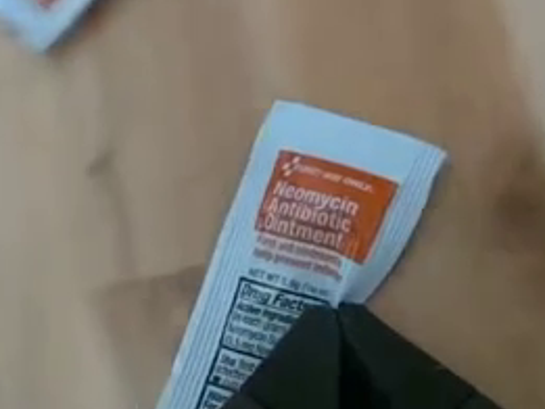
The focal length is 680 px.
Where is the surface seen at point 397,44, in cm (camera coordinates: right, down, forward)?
(2.3, -2.9, 12.5)

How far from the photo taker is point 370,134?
0.118 metres

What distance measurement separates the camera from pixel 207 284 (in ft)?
0.383

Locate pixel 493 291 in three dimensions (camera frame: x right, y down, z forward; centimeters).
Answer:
(3.6, 1.4, 11.0)

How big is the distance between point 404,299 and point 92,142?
65 millimetres

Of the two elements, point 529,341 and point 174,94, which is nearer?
point 529,341

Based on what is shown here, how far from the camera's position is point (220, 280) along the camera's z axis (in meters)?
0.116

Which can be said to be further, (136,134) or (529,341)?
(136,134)

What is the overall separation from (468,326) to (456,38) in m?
0.052

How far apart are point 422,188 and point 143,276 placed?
51 millimetres

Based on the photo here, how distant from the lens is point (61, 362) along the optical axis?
120mm

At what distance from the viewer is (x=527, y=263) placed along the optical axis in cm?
11.0

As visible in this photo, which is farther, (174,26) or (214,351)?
(174,26)

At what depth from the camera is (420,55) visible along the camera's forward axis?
123 millimetres

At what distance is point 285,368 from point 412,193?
4.6 centimetres

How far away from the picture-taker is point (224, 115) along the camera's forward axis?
0.417ft

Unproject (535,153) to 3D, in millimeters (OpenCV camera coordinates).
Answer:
(45, -9, 115)

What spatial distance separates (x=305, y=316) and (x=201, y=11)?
6.7cm

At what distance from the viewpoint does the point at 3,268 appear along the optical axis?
12.7cm

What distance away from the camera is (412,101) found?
12.1cm
